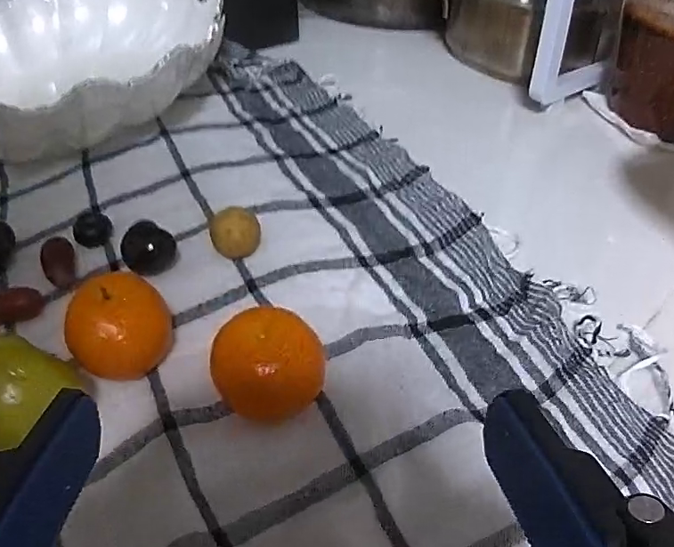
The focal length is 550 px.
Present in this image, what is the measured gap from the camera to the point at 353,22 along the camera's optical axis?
54.7 cm

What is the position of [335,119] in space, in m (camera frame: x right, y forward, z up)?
(0.000, 0.384, 0.110)

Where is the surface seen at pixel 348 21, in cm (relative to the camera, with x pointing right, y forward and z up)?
(1.6, 54.7, 26.9)

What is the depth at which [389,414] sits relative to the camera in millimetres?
219

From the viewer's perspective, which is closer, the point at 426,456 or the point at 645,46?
the point at 426,456

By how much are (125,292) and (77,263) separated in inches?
2.78

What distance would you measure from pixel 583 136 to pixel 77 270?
38.5 cm

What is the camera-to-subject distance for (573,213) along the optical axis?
13.11 inches

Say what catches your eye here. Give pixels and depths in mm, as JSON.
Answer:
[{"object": "sauce jar", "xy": [672, 54], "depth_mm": 358}, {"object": "apple", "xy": [13, 392], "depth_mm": 166}]

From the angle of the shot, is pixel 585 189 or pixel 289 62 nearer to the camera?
pixel 585 189

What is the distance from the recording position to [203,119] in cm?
38.0

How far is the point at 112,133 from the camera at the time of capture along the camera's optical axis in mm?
326

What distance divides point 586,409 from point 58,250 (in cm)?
26.7

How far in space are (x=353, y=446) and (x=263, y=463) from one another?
36 mm

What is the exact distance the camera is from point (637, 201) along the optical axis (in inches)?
13.73

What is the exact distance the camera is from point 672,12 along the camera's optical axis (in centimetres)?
34.4

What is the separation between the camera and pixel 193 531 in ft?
0.574

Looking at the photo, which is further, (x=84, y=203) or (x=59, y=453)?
(x=84, y=203)
